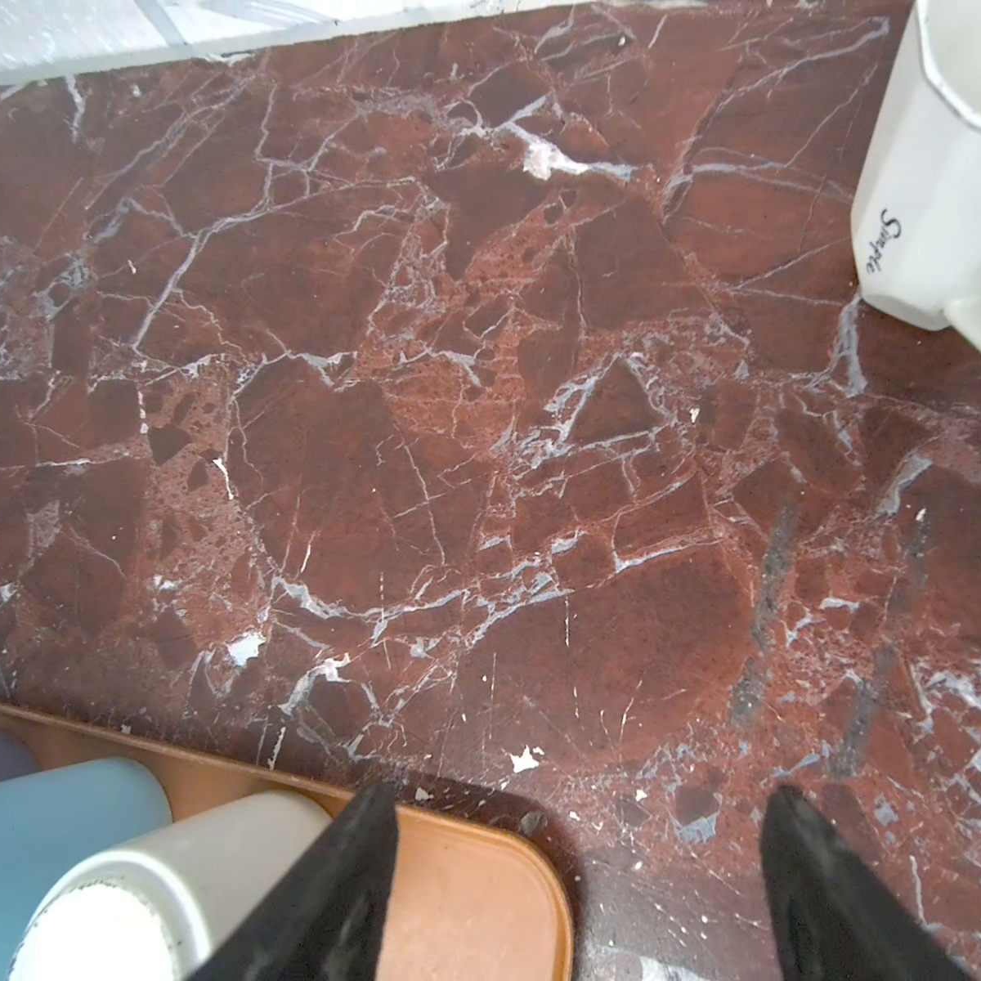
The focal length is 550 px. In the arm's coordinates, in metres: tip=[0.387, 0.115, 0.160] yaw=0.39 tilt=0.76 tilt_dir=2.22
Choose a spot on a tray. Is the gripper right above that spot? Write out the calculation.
Tray: at (479, 904)
Going straight down, the gripper lands at: (648, 715)
Error right in the image ~ -0.072 m
Error up in the image ~ -0.070 m
Image right, in the arm's axes = (cos(yaw), sin(yaw)) = (cos(0.39), sin(0.39)) = (0.925, 0.380)
Image up, in the arm's axes = (-sin(yaw), cos(yaw)) = (-0.380, 0.925)
Move = error right * image right + error up * image up = -0.072 * (0.925, 0.380) + (-0.070) * (-0.380, 0.925) = (-0.040, -0.092) m
Goal = tip + move = (0.387, 0.115) + (-0.040, -0.092) = (0.347, 0.023) m
Distance to move = sqrt((-0.040)**2 + (-0.092)**2) = 0.100 m
Lined up (within 0.02 m)? 0.100 >= 0.02, so no
